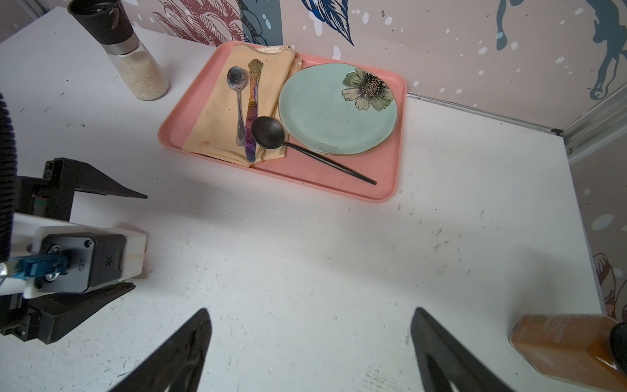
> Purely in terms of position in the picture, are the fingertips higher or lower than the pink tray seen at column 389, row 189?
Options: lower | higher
lower
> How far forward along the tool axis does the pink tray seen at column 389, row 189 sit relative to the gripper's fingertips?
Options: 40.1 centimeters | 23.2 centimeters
23.2 centimeters
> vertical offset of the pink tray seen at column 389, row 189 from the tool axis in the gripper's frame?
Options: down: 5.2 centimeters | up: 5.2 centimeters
down: 5.2 centimeters
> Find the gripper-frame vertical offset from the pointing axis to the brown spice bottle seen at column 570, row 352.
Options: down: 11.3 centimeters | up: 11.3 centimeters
down: 11.3 centimeters
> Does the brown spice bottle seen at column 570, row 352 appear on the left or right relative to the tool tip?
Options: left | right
right
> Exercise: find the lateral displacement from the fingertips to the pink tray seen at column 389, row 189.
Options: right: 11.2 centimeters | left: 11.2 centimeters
right: 11.2 centimeters
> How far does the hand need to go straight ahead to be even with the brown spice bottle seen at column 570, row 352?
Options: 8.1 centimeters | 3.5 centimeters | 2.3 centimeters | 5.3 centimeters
5.3 centimeters
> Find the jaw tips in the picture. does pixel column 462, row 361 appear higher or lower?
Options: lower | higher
lower
